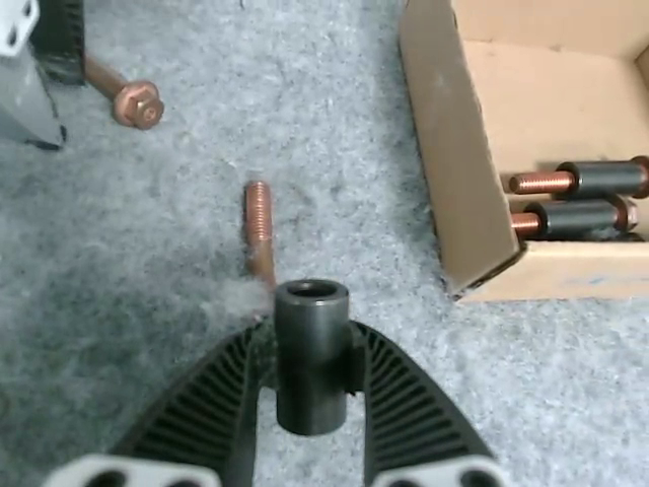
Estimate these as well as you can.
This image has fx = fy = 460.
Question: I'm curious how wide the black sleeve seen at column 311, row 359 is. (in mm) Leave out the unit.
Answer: 18

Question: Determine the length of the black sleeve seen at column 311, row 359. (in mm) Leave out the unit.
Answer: 40

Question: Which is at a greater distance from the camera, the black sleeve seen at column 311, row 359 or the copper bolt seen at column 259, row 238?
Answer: copper bolt

